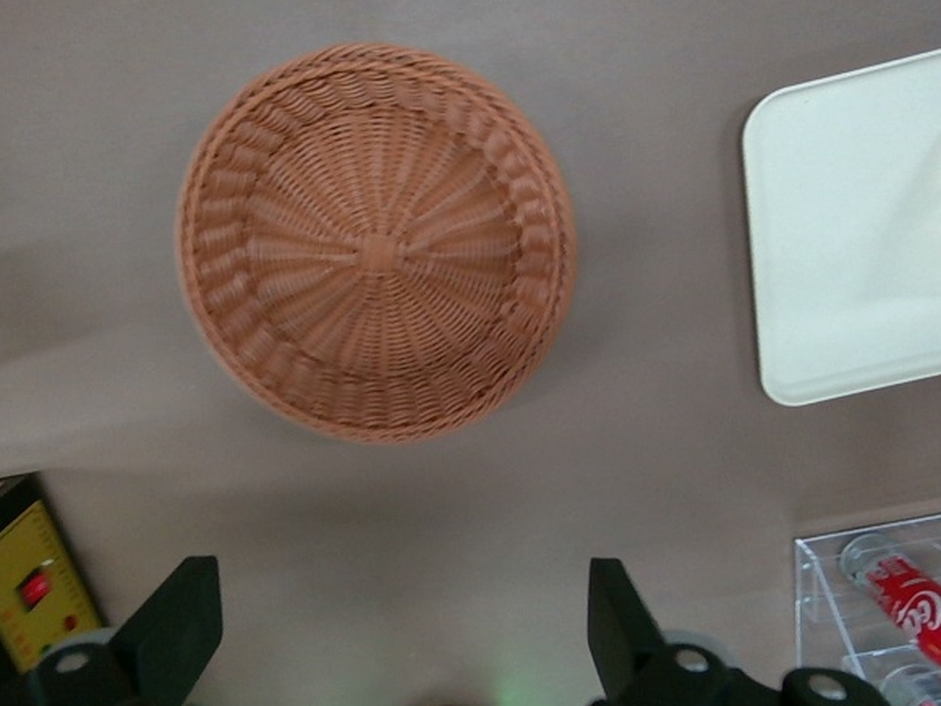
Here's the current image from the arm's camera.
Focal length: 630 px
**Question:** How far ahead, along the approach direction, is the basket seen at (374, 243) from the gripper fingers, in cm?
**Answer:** 35.8

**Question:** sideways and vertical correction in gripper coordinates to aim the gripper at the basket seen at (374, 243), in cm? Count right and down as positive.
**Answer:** (-5.0, -9.2)

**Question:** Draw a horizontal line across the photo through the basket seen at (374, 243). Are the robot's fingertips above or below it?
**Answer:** below

